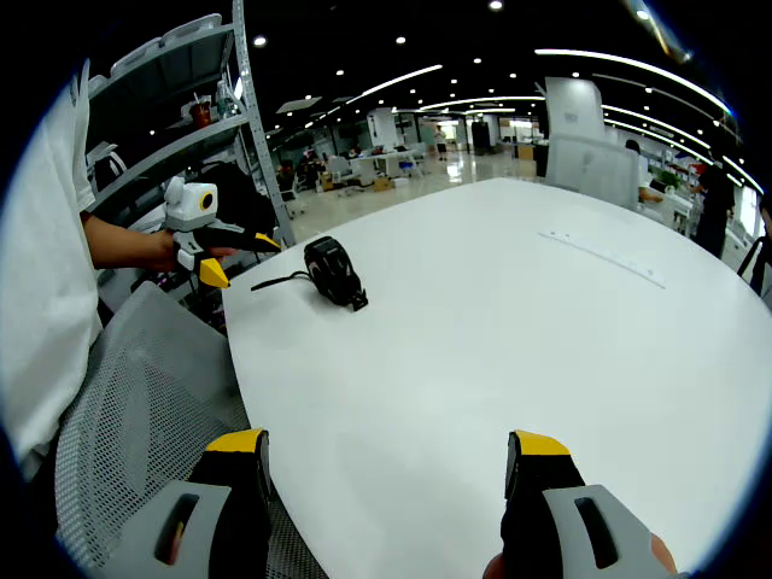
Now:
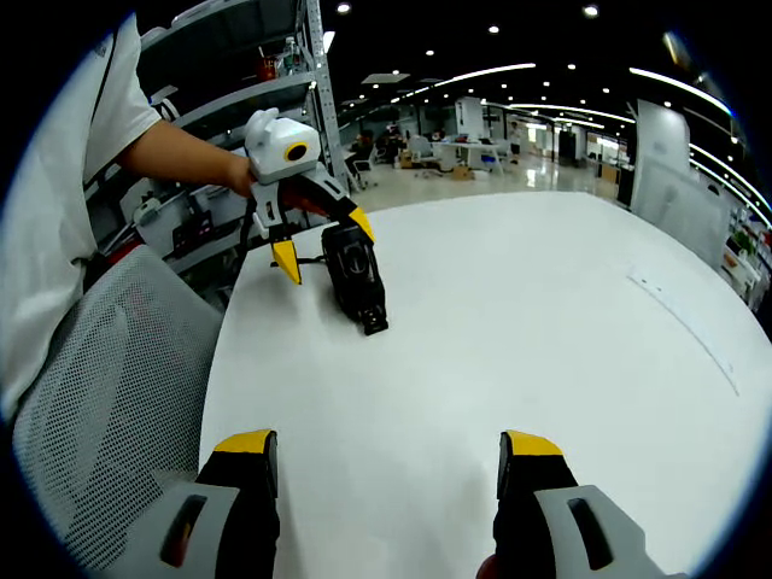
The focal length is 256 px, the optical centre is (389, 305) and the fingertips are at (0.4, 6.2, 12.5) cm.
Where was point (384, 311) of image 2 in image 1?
[363, 292]
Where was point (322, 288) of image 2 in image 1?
[308, 293]
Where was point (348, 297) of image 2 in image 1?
[335, 289]
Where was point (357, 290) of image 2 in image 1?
[342, 282]
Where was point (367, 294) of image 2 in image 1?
[350, 284]
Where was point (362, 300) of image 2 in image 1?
[348, 289]
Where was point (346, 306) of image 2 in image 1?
[335, 297]
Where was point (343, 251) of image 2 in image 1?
[327, 255]
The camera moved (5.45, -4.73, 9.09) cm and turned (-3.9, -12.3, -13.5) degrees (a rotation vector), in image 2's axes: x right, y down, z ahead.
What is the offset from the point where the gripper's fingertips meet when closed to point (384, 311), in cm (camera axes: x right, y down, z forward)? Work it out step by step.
Same point in image 1: (363, 292)
Lens distortion: small
Corrected for the turn = (363, 292) rotated by (3.9, 12.3, 13.5) degrees = (424, 275)
Disparity in x = 424 - 384 = 40 px
Pixels from centre = 424 - 389 = 35 px
Depth = (focal length * move right - pixels from centre * move ahead) / disparity = (256 * 5.45 - 35 * 9.09) / 40 = (1395.2 - 318.15) / 40 = 1077.05 / 40 = 26.9 cm
Right of the camera = (x - centre x) * depth / focal length = (384 - 389) * 26.9 / 256 = -0.5 cm
Down from the camera = (y - centre y) * depth / focal length = (311 - 305) * 26.9 / 256 = 0.6 cm
Offset = (right, down, depth) - fingertips = (-0.5, 0.6, 26.9) - (0.4, 6.2, 12.5) = (-0.9, -5.6, 14.4) cm
Between the fingers? no
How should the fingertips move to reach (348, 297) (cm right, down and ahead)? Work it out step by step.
Same point in image 1: (335, 289)
Lens distortion: small
Corrected for the turn = (335, 289) rotated by (3.9, 12.3, 13.5) degrees = (397, 266)
Disparity in x = 397 - 348 = 49 px
Pixels from centre = 397 - 389 = 8 px
Depth = (focal length * move right - pixels from centre * move ahead) / disparity = (256 * 5.45 - 8 * 9.09) / 49 = (1395.2 - 72.72) / 49 = 1322.48 / 49 = 27.0 cm
Right of the camera = (x - centre x) * depth / focal length = (348 - 389) * 27.0 / 256 = -4.3 cm
Down from the camera = (y - centre y) * depth / focal length = (297 - 305) * 27.0 / 256 = -0.8 cm
Offset = (right, down, depth) - fingertips = (-4.3, -0.8, 27.0) - (0.4, 6.2, 12.5) = (-4.7, -7.0, 14.5) cm
Between the fingers? no
